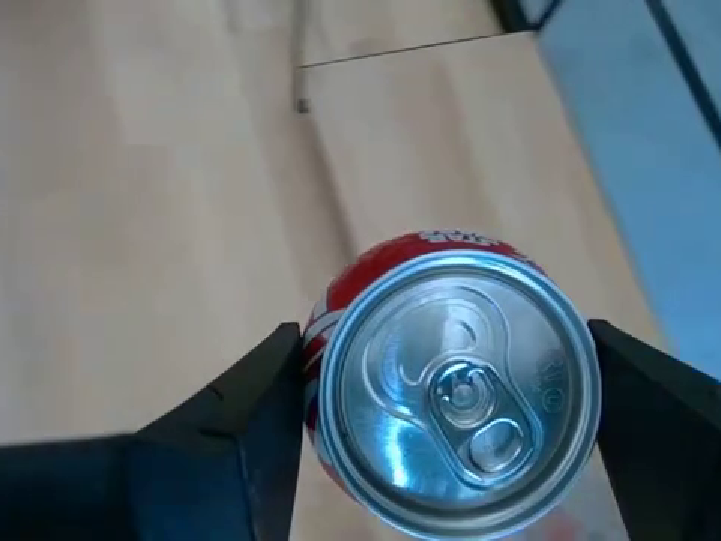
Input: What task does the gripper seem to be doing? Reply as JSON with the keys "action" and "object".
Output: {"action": "gripping", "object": "drink can"}
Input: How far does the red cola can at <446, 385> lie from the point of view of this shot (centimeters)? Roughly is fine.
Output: 9
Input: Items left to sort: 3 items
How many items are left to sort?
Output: 3 items
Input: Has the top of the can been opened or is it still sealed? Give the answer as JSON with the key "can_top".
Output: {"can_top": "sealed"}
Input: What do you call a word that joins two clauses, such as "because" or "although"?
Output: A conjunction
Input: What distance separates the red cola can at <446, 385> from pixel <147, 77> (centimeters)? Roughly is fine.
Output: 39
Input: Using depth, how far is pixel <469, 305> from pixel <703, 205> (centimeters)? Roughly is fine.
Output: 178
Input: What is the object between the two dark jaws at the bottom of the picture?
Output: A drink can
